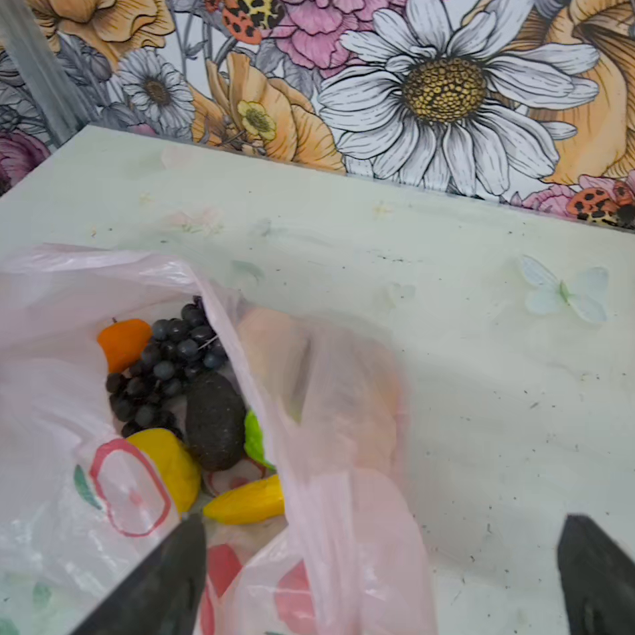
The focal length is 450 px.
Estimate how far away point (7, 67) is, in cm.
67.7
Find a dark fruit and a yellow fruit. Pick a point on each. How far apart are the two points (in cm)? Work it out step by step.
Dark fruit: pixel (215, 406), depth ~ 38.7 cm
Yellow fruit: pixel (162, 445), depth ~ 35.9 cm
Offset in the image plane ~ 3.9 cm
Depth offset = 38.7 - 35.9 = 2.8 cm
Total distance = sqrt(offset in the image plane**2 + depth offset**2) = sqrt(3.9**2 + 2.8**2) = 4.8 cm
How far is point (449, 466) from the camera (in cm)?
40.3
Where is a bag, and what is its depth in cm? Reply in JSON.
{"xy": [63, 509], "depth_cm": 26.9}
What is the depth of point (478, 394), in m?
0.44
